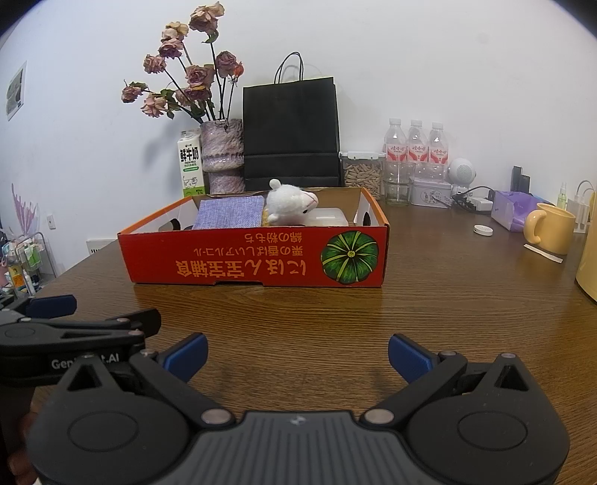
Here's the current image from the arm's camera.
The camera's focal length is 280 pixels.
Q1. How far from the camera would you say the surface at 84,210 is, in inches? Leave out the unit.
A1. 41.3

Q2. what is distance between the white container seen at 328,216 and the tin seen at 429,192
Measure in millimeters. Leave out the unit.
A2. 390

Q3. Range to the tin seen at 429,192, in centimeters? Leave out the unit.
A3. 63.0

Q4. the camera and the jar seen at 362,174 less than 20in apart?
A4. no

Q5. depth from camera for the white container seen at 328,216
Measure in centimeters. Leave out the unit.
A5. 39.3

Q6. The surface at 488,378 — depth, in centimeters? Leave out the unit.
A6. 6.6

